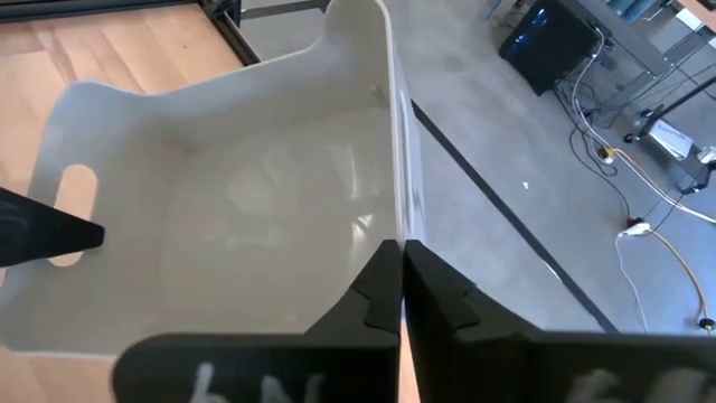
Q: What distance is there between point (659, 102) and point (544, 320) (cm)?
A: About 175.4 cm.
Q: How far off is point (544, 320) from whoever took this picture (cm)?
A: Point (544, 320) sits about 138.1 cm away.
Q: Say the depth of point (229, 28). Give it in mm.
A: I'd say 627 mm.
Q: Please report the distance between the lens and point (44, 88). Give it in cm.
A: Around 46.4 cm.
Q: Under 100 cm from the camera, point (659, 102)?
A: No
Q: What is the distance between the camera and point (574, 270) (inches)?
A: Around 60.8 in.
